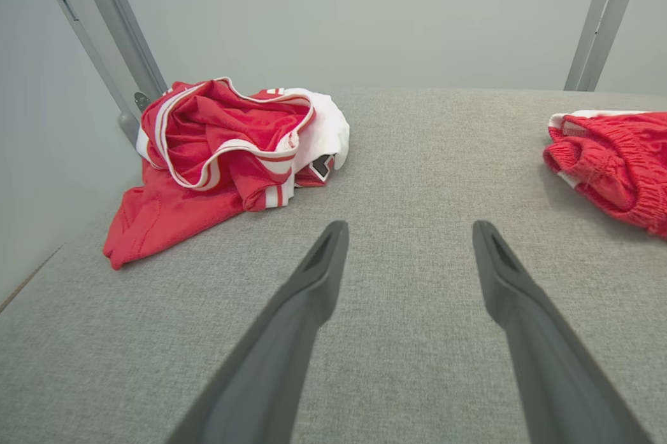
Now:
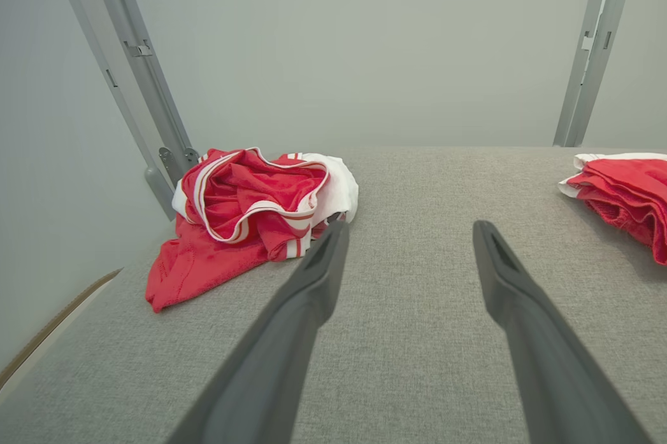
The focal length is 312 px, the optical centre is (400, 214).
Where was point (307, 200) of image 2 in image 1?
[287, 139]
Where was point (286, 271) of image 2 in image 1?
[265, 224]
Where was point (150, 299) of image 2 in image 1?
[108, 254]
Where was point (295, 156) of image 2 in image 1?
[275, 91]
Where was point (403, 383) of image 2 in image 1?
[402, 351]
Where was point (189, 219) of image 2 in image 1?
[153, 164]
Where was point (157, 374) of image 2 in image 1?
[117, 340]
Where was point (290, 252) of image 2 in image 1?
[269, 201]
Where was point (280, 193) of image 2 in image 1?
[255, 131]
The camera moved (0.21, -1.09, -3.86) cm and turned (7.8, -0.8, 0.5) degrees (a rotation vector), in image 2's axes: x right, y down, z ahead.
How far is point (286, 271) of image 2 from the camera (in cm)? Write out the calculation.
Same point in image 1: (265, 224)
Lens distortion: small
Without the rotation = (265, 224) rotated by (-7.8, 0.8, -0.5) degrees = (269, 268)
Disparity in x = 269 − 286 = -17 px
Pixels from centre = 269 − 400 = -131 px
Depth = (focal length × move right − pixels from centre × move ahead) / disparity = (312 × 0.21 − (-131) × (-3.86)) / (-17) = (65.52 − 505.66) / (-17) = -440.14 / (-17) = 25.9 cm
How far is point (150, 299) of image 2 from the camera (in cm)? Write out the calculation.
Same point in image 1: (108, 254)
Lens distortion: too large to triangulate
Depth ≈ 24.3 cm
